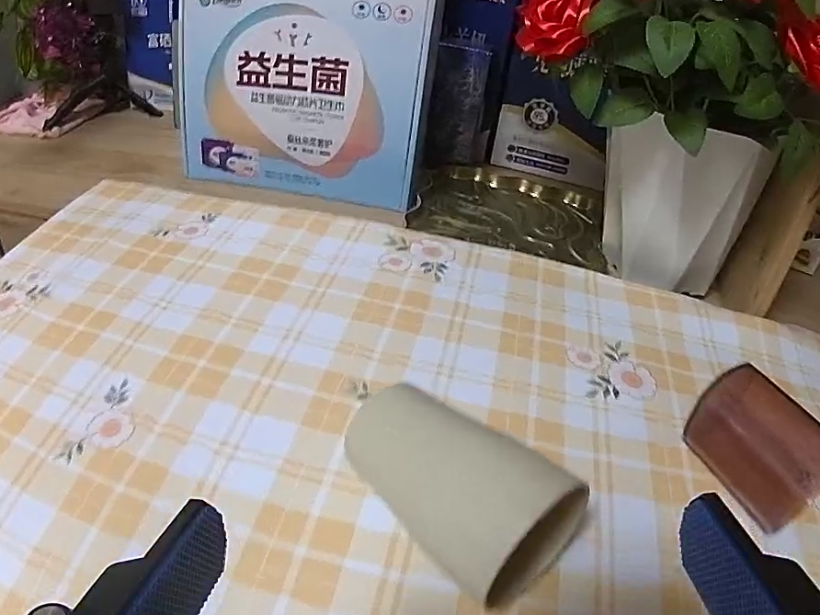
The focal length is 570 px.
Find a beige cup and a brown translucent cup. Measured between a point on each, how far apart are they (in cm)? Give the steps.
Beige cup: at (463, 491), depth ≈ 22.4 cm
Brown translucent cup: at (762, 445), depth ≈ 28.5 cm
Gap in the image plane ≈ 17.3 cm
Depth gap = 28.5 - 22.4 = 6.1 cm
Distance = √(gap in the image plane² + depth gap²) = √(17.3² + 6.1²) = 18.3 cm
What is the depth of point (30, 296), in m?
0.354
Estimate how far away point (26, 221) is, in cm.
53.6
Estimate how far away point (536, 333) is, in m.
0.416
